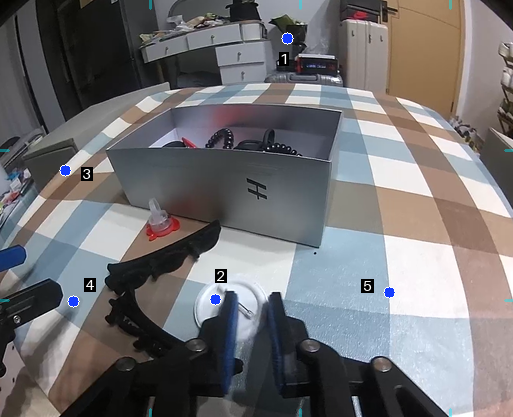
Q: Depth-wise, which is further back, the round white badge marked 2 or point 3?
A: point 3
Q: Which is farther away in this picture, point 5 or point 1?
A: point 1
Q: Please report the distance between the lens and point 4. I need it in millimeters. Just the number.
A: 131
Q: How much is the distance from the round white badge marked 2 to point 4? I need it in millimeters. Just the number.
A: 119
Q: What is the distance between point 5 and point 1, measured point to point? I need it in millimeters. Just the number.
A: 1959
